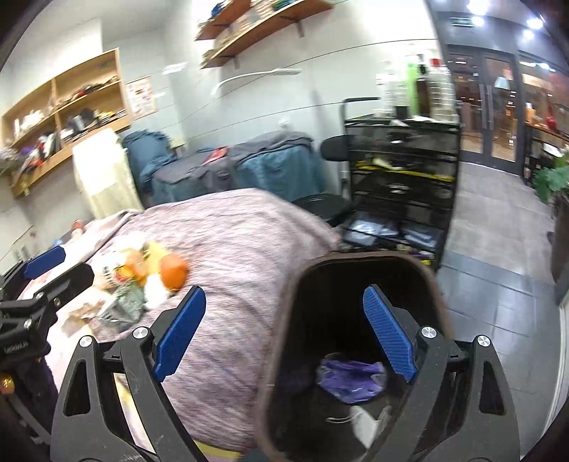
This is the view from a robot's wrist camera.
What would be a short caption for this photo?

Open bin beside a cloth-covered surface

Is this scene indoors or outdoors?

Indoors

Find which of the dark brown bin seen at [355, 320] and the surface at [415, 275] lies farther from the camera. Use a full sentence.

Between the dark brown bin seen at [355, 320] and the surface at [415, 275], the greater distance from the camera belongs to the dark brown bin seen at [355, 320].

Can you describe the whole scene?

A robot's gripper with black and blue fingers is in front of an open dark bin with a few items inside, including something purple. To the left, assorted items are piled on a surface covered in patterned fabric. Behind are a black shelf rack, wooden wall shelves and glass doors.

